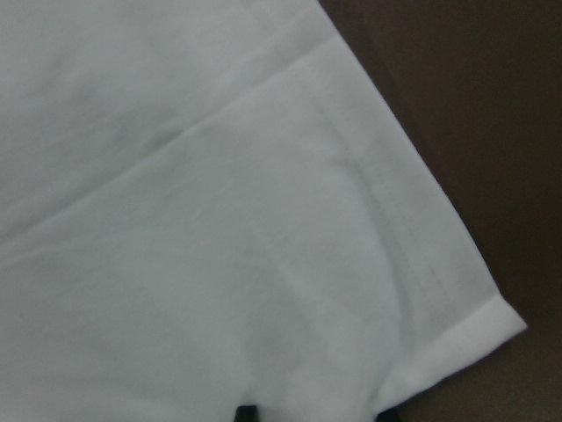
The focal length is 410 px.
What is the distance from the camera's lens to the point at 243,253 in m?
0.144

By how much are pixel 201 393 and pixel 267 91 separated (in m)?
0.109

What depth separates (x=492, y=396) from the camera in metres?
0.147

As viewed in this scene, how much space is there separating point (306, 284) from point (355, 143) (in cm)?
5.3

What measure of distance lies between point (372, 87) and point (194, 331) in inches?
4.24

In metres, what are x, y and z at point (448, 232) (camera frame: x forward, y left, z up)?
(0.147, -0.060, -0.008)

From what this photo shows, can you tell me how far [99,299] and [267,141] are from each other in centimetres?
8.0

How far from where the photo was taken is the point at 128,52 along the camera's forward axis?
14.3 centimetres

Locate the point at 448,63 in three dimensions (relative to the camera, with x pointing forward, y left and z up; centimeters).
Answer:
(15.1, -6.2, 5.4)

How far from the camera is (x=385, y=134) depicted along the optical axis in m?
0.147

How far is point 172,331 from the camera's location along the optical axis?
0.142 m

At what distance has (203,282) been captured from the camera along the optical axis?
14.3cm

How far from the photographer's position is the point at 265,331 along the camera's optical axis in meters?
0.143

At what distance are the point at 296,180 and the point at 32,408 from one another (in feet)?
0.392

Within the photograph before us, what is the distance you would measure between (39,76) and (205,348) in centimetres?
11.2

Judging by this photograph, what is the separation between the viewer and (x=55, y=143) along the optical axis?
142mm

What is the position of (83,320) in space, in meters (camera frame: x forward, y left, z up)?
(0.140, 0.068, -0.038)

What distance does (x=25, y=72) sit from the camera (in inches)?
5.58
